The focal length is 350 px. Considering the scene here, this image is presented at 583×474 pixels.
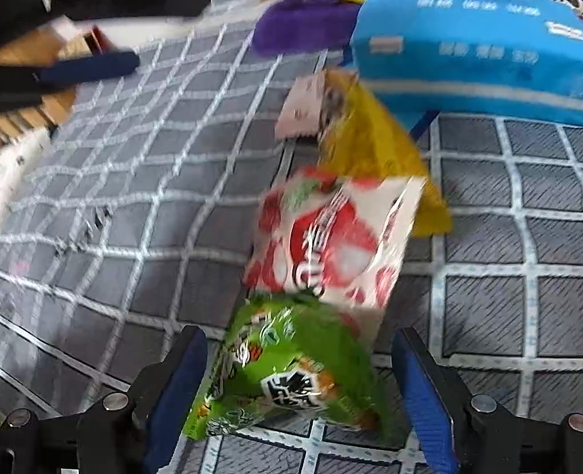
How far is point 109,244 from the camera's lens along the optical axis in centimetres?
21.8

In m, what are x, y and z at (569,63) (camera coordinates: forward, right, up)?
(0.129, 0.149, 0.095)

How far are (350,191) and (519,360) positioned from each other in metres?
0.10

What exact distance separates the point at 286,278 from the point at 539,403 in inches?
4.60

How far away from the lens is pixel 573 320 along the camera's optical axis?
0.11 metres

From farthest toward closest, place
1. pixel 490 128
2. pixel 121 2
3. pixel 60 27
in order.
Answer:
pixel 60 27
pixel 490 128
pixel 121 2

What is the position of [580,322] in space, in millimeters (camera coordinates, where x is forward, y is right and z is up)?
(107, 120, -35)

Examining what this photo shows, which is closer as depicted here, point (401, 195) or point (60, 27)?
point (401, 195)

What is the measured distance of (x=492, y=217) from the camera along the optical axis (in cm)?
15.0

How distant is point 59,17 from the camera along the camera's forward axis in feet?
0.26

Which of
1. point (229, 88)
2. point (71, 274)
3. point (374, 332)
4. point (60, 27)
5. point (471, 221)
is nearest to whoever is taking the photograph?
point (374, 332)

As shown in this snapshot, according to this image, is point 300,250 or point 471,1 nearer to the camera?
point 300,250

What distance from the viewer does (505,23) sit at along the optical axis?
14.5 centimetres

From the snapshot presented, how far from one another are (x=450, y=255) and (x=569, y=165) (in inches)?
3.95

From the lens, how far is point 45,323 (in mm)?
202

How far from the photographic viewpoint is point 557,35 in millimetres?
132

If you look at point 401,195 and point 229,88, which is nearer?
point 401,195

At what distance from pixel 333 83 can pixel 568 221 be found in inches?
5.40

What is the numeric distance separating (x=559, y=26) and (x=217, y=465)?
0.961ft

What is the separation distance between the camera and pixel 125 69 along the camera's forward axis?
0.562 feet

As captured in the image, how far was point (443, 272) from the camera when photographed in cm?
13.9

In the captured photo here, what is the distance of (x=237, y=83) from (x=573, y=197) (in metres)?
0.26

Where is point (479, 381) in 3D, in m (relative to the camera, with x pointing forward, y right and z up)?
(0.115, 0.073, -0.056)
